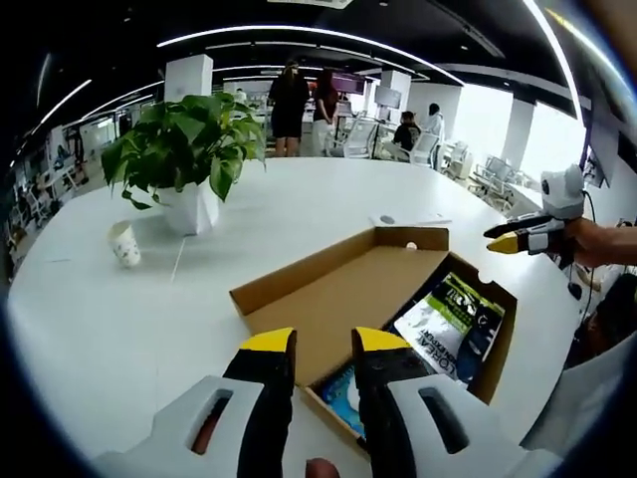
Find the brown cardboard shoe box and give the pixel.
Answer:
(498,343)

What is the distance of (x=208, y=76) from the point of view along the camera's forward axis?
345.4 cm

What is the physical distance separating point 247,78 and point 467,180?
21.505ft

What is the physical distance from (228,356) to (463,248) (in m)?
0.558

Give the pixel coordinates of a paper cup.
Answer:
(124, 244)

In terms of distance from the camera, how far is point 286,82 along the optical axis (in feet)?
6.597

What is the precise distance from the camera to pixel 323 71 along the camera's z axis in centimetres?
210.1

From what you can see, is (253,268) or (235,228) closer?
(253,268)

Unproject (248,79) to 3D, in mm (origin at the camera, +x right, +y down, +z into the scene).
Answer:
(-2295, -4667, 4587)

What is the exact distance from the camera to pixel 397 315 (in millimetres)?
217

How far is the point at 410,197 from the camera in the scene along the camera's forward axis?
0.684m

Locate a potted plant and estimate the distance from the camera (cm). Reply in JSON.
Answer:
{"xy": [188, 149], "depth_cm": 27.7}

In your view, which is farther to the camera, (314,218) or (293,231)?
(314,218)

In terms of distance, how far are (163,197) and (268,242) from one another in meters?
0.236

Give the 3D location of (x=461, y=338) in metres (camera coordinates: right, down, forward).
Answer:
(0.160, 0.119, 0.190)

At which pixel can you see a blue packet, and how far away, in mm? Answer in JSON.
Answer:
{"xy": [343, 393], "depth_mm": 171}

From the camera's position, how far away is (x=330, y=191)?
0.640 meters

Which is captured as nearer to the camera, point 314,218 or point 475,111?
point 314,218

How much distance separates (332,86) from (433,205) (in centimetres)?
245.7

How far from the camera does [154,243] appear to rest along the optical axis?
14.24 inches

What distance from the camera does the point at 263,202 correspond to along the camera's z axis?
546 mm

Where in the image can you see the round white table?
[118,318]
